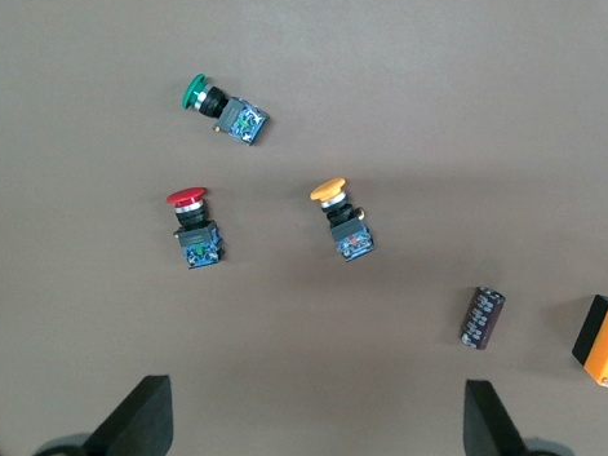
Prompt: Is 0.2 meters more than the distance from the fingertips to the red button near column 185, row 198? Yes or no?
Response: No

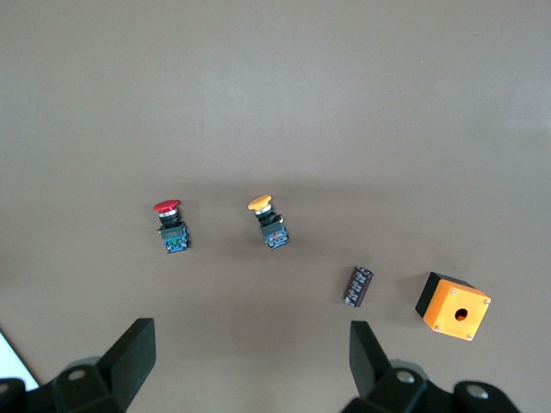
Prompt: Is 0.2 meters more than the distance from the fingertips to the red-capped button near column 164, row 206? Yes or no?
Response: No

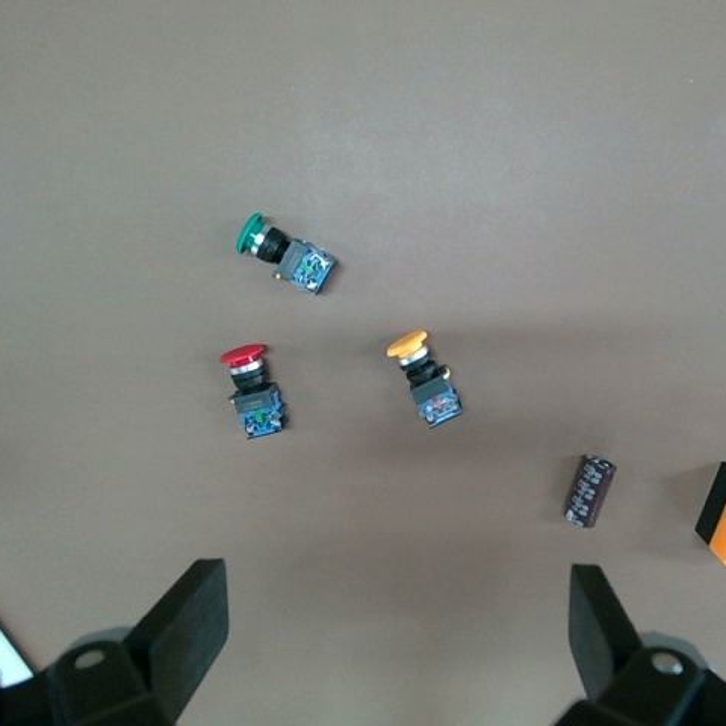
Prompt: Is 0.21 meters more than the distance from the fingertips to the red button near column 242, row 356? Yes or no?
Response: No

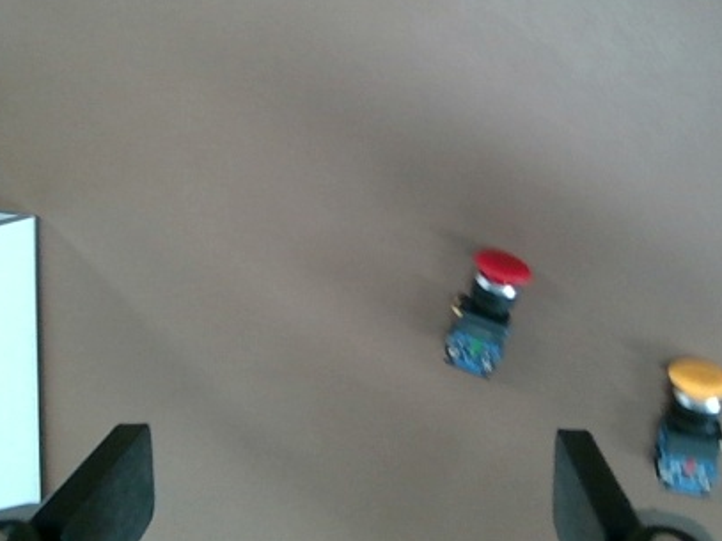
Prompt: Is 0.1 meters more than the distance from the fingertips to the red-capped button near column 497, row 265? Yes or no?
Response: No

